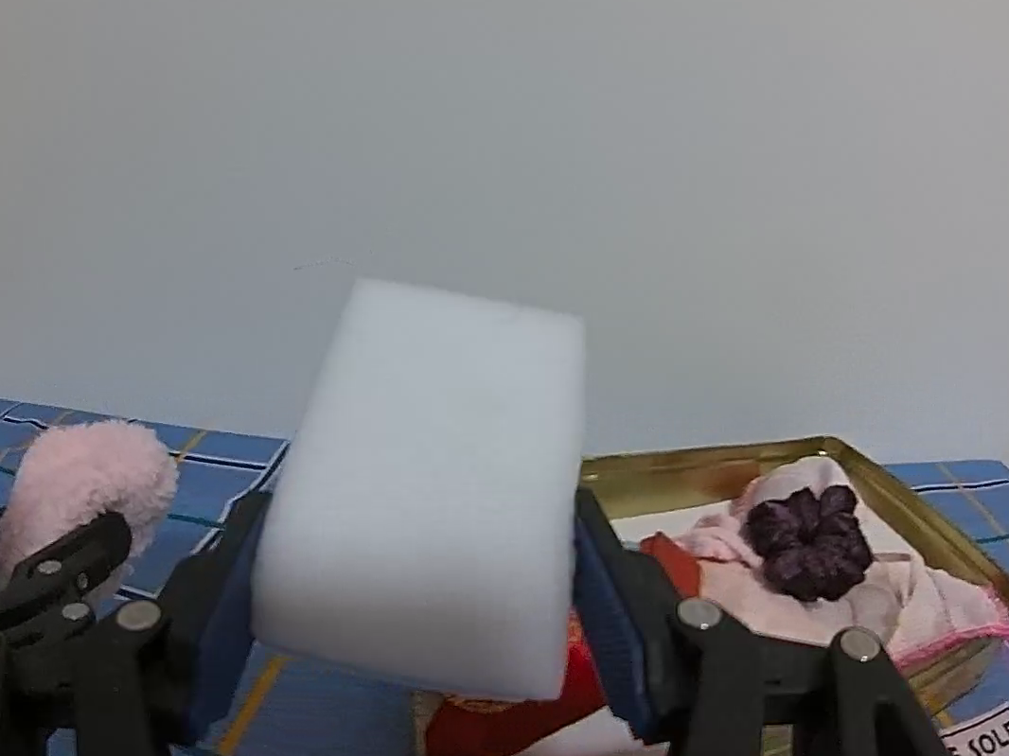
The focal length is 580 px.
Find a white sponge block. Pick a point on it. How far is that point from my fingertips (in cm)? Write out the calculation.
Where the fingertips would meet: pixel (423, 511), depth ~ 12.9 cm
White sponge block: pixel (418, 533), depth ~ 9.8 cm
Forward = object depth - fingertip depth = 9.8 - 12.9 = -3.1 cm
Right of the fingertips ~ -0.1 cm
Down from the fingertips ~ -0.5 cm
Total distance = sqrt(forward**2 + right**2 + down**2) = sqrt((-3.1)**2 + (-0.1)**2 + (-0.5)**2) = 3.1 cm
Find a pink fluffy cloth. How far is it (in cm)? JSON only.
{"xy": [102, 482], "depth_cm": 18.7}
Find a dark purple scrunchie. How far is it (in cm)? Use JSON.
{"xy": [807, 536], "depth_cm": 19.0}
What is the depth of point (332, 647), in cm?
9.0
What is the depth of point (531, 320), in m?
0.13
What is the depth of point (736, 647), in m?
0.07
